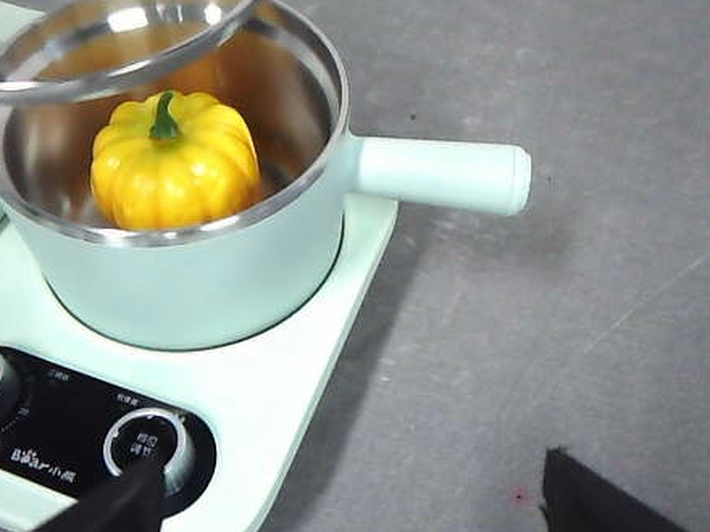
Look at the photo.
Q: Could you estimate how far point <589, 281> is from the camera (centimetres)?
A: 43 centimetres
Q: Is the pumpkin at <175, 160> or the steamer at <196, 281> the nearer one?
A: The steamer
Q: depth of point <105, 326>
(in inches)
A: 13 inches
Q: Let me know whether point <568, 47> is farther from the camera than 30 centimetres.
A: Yes
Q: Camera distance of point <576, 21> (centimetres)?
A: 58 centimetres
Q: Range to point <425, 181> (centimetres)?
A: 33 centimetres
